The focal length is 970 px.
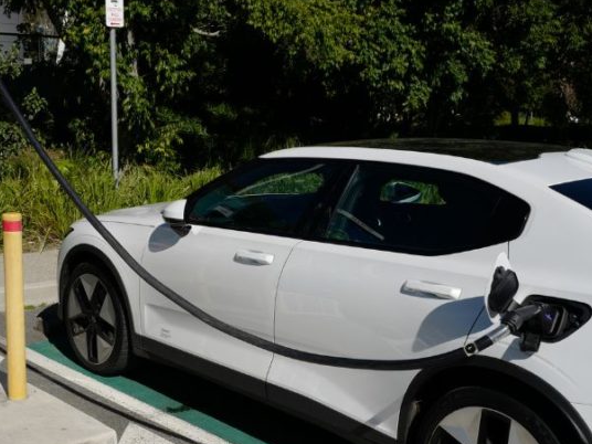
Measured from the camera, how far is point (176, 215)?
204 inches

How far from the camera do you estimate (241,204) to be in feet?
16.8

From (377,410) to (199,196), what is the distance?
1745 millimetres

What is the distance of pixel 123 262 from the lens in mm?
5512

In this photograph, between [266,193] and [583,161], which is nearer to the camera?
[583,161]

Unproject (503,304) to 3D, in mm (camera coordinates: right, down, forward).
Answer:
(748, 301, 3609)

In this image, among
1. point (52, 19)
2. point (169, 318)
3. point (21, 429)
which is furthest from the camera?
point (52, 19)

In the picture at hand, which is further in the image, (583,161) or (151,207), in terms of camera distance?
(151,207)

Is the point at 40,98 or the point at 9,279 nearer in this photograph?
the point at 9,279

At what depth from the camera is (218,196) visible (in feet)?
17.2

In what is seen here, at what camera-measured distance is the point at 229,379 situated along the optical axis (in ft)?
16.0

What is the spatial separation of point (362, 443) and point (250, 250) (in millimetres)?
1114

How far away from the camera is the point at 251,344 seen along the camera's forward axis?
15.3ft

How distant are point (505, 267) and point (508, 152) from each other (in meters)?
1.05

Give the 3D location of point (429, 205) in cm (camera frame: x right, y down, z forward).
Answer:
(58, -7, 434)

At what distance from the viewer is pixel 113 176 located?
1145cm

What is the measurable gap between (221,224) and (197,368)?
77 cm

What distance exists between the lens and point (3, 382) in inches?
200

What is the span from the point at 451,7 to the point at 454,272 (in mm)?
14084

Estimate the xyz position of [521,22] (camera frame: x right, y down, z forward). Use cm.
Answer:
(428, -380, 1919)

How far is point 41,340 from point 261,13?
9458 millimetres

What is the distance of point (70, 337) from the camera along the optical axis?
6028 millimetres

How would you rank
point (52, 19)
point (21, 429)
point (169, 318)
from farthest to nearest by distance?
point (52, 19), point (169, 318), point (21, 429)
